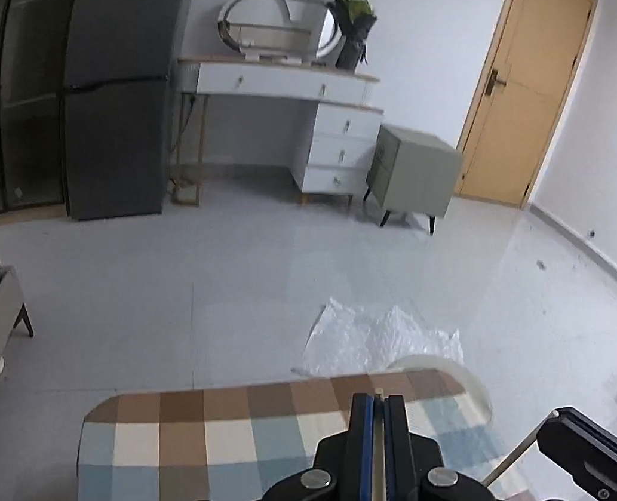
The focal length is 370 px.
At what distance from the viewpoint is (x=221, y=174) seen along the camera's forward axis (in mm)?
2163

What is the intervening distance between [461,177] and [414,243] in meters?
1.131

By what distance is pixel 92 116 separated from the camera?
4.330 ft

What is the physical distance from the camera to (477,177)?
261.1cm

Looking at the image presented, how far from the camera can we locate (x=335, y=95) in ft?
5.375

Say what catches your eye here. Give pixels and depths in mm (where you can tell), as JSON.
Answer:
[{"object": "checked tablecloth", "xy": [186, 448], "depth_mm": 388}, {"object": "pale wooden chopstick", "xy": [378, 483]}, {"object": "dark fridge", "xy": [132, 77], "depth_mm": 1294}, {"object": "crumpled plastic sheet", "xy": [383, 334], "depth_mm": 1098}, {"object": "pale round stool", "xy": [478, 390]}]

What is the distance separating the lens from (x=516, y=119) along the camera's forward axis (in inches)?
94.08

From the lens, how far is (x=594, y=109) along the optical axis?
6.968 feet

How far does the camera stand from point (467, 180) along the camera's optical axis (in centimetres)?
261.0

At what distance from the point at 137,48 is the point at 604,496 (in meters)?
1.703

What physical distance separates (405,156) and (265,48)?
3.198 feet

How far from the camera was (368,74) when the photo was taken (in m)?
2.023

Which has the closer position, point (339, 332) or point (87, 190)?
point (339, 332)

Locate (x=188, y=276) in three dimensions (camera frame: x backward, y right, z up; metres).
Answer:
(-1.297, -0.440, -0.080)

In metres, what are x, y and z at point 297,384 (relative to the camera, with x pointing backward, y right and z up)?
(-0.504, -0.019, -0.189)

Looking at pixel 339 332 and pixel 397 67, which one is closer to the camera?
pixel 339 332

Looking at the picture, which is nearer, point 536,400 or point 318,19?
point 536,400

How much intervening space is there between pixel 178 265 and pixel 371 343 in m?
0.774
